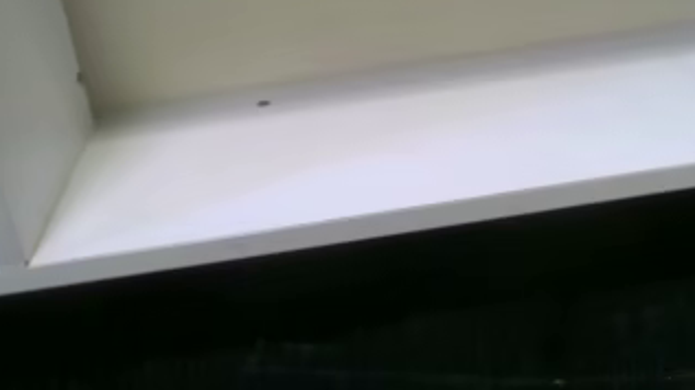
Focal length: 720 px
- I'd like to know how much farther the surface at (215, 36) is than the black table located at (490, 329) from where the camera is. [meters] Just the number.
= 0.101
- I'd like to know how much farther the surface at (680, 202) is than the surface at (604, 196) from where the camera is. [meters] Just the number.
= 0.118
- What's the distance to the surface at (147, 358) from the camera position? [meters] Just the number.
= 0.374
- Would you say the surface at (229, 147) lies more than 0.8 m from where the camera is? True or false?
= false
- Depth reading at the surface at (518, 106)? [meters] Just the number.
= 0.415
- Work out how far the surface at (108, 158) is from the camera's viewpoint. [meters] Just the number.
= 0.405
